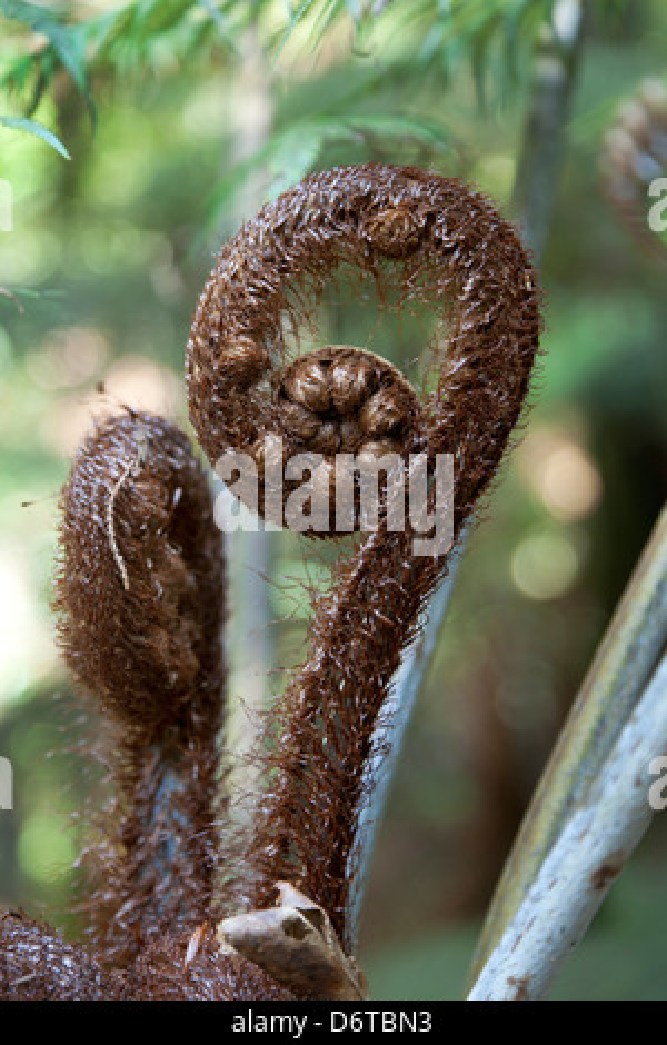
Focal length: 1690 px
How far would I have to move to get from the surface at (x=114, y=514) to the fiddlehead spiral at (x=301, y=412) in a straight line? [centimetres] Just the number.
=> 7.1
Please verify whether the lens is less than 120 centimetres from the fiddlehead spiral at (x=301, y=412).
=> Yes
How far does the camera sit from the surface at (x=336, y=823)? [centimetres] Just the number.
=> 47.6
